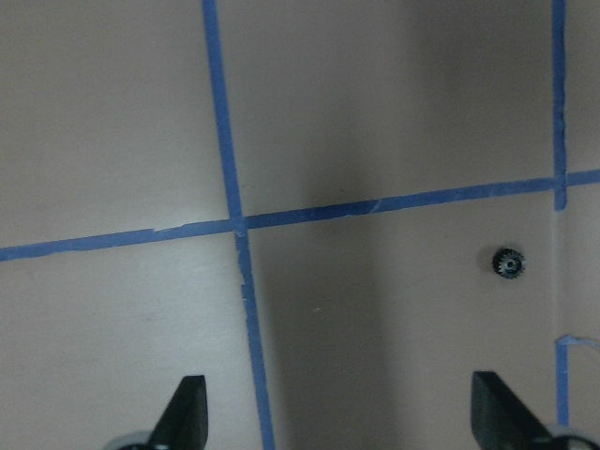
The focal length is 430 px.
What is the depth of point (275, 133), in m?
0.316
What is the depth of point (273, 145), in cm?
31.8
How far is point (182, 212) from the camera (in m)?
0.324
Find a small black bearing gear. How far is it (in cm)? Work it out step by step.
Pixel: (509, 262)
Edge pixels: (494, 256), (523, 270)
Span in pixels = sqrt((523 - 494)^2 + (270 - 256)^2) = 32 px
True span ≈ 2.4 cm
Depth = focal length * true span / span in pixels = 430 * 2.4 / 32 = 32.2 cm
